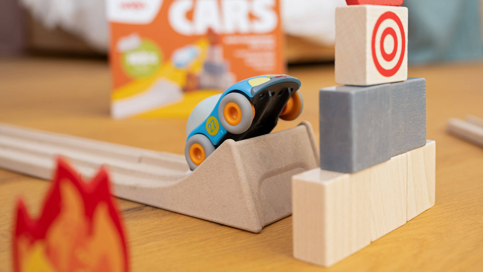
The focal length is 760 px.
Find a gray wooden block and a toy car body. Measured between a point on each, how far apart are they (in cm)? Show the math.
Gray wooden block: pixel (354, 126), depth: about 33.7 cm
Toy car body: pixel (241, 114), depth: about 37.4 cm
Gap in the image plane: about 5.1 cm
Depth gap = 37.4 - 33.7 = 3.7 cm
Distance = sqrt(gap in the image plane^2 + depth gap^2) = sqrt(5.1^2 + 3.7^2) = 6.3 cm
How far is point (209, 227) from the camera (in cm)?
38.4
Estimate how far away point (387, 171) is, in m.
0.363
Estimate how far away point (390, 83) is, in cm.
36.3
